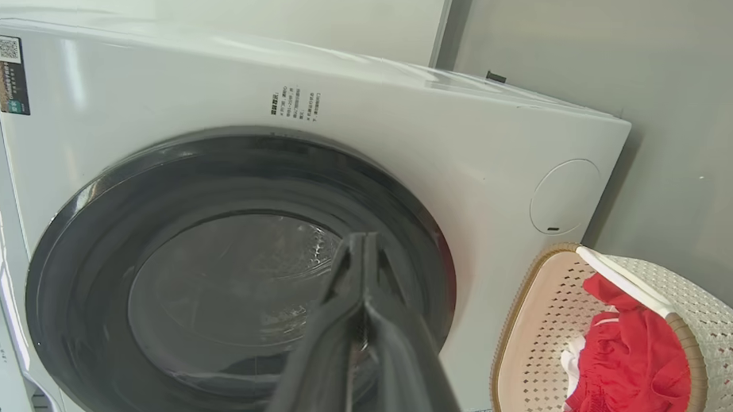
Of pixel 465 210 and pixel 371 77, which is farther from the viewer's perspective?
pixel 465 210

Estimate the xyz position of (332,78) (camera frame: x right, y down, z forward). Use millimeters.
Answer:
(-34, -128, 403)

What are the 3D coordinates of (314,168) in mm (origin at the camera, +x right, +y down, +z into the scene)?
(-53, -39, 413)

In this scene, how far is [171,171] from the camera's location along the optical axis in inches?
15.01

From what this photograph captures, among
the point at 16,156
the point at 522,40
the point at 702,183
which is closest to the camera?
the point at 16,156

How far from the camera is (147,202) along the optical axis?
391 mm

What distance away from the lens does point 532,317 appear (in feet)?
1.641

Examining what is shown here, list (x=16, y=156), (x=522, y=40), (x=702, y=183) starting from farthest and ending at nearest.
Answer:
(x=522, y=40) → (x=702, y=183) → (x=16, y=156)

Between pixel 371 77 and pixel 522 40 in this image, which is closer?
pixel 371 77

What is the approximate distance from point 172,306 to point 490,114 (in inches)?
17.79

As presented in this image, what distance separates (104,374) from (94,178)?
0.808 ft

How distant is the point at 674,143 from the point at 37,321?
29.81 inches

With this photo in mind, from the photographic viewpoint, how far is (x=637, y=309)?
42.6 cm

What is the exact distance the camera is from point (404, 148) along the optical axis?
0.443 m

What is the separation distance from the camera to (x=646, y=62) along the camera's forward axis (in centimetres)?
52.3

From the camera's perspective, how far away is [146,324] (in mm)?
478

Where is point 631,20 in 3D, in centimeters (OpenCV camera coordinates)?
(38.0, -26.7, 55.2)

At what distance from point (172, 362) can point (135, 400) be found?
63 millimetres

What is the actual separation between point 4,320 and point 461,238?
1.763ft

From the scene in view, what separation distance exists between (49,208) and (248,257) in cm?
20.6

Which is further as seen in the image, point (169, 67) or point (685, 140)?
point (685, 140)

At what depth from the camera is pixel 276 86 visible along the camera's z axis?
1.298 feet

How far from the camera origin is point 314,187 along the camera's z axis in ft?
1.412
